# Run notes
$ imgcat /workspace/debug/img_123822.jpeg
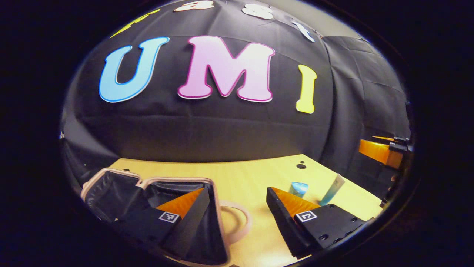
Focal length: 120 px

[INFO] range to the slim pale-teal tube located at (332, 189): 24.1 centimetres
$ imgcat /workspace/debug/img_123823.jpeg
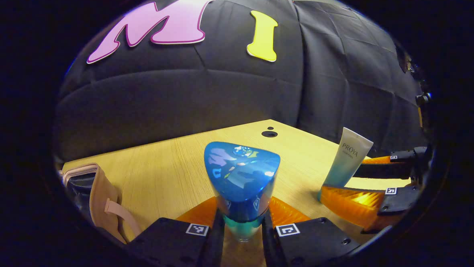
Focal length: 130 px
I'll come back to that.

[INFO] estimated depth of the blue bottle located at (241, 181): 6.3 centimetres
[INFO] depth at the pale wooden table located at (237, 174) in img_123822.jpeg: 48.0 centimetres
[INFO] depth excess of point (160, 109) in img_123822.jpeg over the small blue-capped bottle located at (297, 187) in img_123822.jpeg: 12.3 centimetres
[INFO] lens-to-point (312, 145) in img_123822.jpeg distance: 71.1 centimetres
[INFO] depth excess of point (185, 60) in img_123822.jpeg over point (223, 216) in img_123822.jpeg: 4.8 centimetres
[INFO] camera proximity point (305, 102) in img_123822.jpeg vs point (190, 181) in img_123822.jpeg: point (190, 181) in img_123822.jpeg
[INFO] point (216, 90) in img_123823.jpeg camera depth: 38.8 centimetres
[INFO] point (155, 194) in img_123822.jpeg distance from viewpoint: 26.1 centimetres
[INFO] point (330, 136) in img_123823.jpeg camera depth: 58.7 centimetres
